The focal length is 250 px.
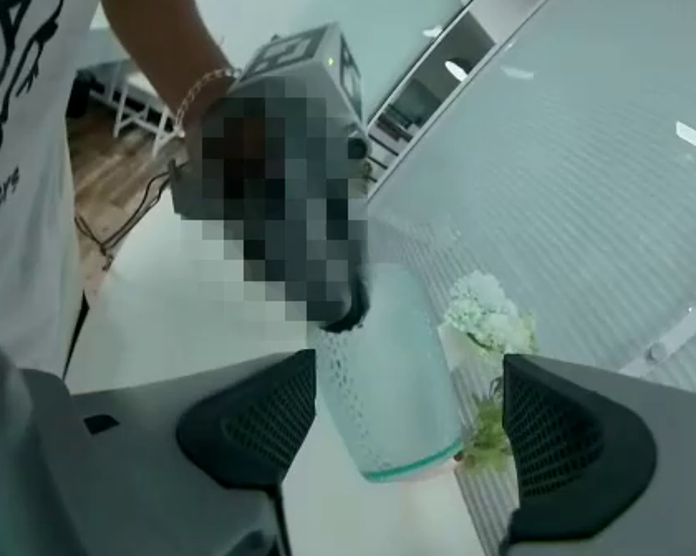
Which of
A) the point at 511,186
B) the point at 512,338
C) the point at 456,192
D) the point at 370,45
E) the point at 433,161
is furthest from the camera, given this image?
the point at 370,45

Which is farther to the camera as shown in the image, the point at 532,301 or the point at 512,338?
the point at 532,301

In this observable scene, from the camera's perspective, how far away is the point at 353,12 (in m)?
1.10

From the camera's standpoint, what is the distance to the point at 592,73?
33.1 cm

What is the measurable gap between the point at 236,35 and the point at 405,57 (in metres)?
1.21

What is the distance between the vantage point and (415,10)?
3.531 feet

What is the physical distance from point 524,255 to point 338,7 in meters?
1.89

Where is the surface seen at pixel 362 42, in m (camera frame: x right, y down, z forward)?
(0.017, -1.610, 1.264)

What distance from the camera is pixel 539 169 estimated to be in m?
0.48

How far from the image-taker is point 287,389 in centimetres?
8.1

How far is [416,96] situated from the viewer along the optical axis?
1550 millimetres

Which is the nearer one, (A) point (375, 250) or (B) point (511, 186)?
(B) point (511, 186)

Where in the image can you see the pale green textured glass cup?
(377, 388)

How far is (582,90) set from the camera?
0.36 m

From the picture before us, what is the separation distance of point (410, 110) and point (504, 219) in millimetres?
1612

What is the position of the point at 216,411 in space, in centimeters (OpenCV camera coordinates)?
(-3.0, 3.0, 5.4)

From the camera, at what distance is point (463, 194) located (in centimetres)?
69.7

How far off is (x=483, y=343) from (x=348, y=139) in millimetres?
258
